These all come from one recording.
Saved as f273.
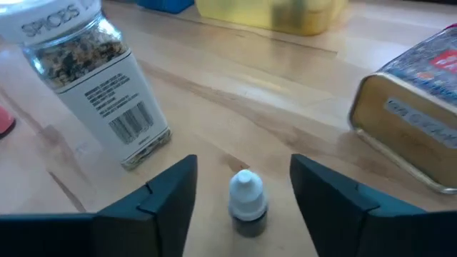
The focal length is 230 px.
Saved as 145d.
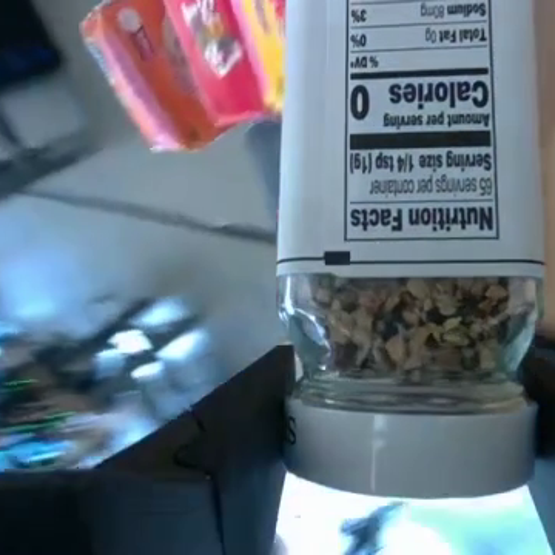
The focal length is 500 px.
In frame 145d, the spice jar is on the right.
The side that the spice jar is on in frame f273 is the left.
